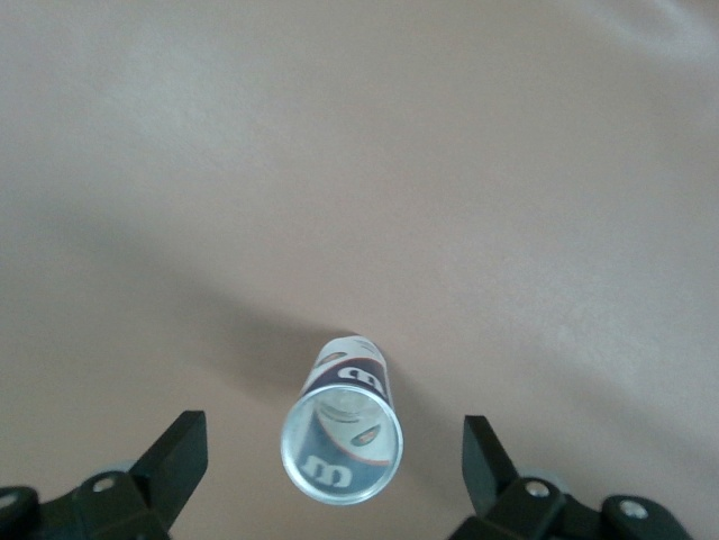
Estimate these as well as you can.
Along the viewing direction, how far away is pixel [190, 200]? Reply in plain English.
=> 0.473 m from the camera.
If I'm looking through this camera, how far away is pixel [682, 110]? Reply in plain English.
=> Close to 0.473 m.
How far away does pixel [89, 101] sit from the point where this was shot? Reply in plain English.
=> About 0.470 m.
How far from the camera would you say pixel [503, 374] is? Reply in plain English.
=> It's roughly 0.480 m from the lens.
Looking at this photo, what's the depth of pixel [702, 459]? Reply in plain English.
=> 0.482 m from the camera.
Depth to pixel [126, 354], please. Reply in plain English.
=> About 0.475 m.
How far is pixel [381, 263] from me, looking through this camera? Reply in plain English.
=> I'd estimate 0.476 m.
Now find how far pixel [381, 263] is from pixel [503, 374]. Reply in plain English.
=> Around 0.182 m, point to point.
